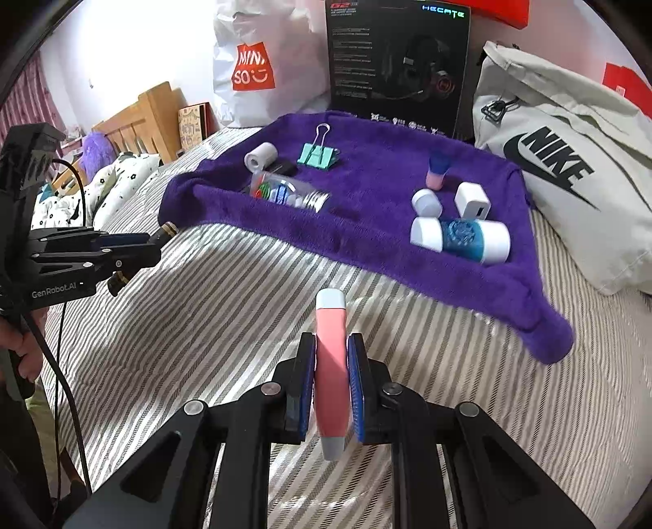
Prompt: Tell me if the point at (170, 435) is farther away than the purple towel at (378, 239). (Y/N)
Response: N.

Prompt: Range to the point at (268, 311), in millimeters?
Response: Around 174mm.

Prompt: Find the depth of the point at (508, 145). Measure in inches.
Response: Around 8.6in.

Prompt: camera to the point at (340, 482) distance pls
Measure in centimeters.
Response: Around 10.5cm.

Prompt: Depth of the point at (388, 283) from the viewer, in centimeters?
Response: Around 18.1cm.

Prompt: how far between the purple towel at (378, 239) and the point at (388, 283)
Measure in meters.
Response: Around 0.038m.

